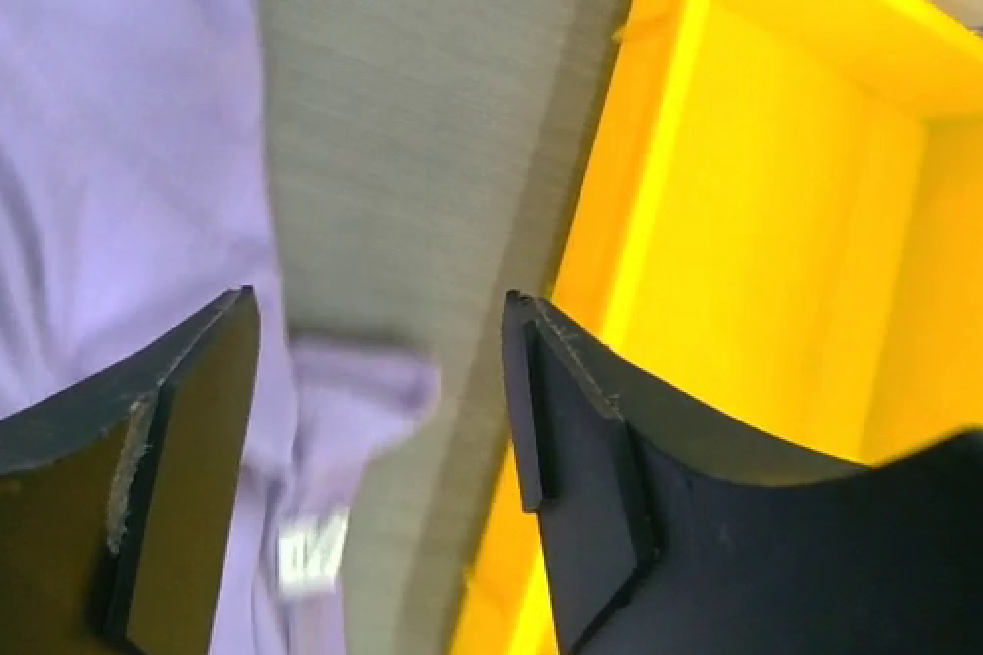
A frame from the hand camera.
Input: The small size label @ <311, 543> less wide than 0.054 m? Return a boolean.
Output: true
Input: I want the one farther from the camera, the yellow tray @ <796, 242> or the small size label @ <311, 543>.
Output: yellow tray
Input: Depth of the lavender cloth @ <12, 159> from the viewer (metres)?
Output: 0.270
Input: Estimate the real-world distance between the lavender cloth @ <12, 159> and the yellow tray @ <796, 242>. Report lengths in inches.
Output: 14.7
